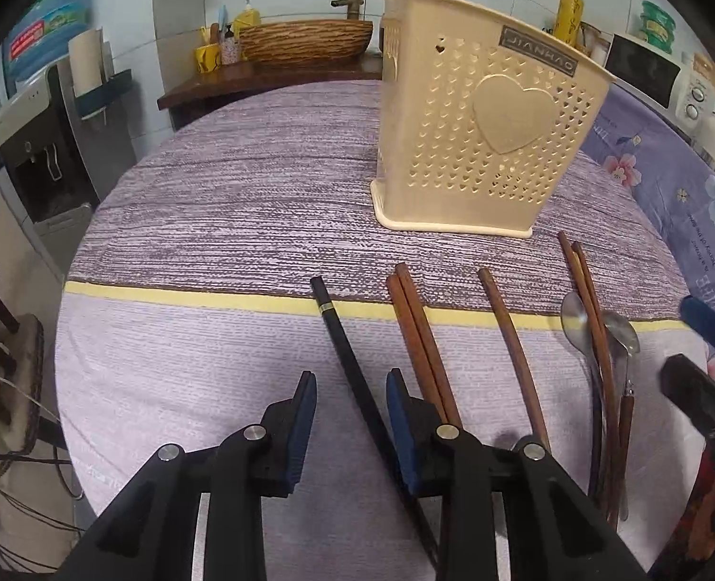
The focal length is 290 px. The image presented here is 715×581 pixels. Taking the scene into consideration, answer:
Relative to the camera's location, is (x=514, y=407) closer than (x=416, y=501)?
No

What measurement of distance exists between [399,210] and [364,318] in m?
0.079

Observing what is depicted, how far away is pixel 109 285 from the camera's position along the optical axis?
0.150m

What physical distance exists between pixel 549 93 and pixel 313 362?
194mm

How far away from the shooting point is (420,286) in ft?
0.546

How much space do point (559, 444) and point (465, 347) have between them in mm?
80

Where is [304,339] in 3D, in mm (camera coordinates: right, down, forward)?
(-27, 24, 142)

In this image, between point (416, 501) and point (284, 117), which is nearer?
point (416, 501)

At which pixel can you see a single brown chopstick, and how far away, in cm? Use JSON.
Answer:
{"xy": [507, 336], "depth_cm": 14.8}

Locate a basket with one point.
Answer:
(304, 42)

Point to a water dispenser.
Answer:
(42, 142)

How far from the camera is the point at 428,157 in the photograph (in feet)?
0.497

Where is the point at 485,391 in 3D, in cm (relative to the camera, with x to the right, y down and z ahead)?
(6.5, 5.0, 13.1)

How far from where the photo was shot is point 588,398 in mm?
127

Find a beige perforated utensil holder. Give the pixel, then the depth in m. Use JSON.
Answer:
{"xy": [483, 142], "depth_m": 0.140}

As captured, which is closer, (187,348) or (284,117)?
(187,348)

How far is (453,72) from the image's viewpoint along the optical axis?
10.6 centimetres

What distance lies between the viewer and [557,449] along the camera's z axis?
11.0 centimetres

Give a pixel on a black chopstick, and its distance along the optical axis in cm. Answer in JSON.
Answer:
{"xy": [346, 351], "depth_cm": 13.8}

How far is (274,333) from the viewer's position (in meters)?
0.142

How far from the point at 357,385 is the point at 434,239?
114 mm

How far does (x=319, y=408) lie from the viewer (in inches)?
4.79

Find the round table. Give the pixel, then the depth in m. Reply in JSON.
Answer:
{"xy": [218, 213], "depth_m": 0.190}
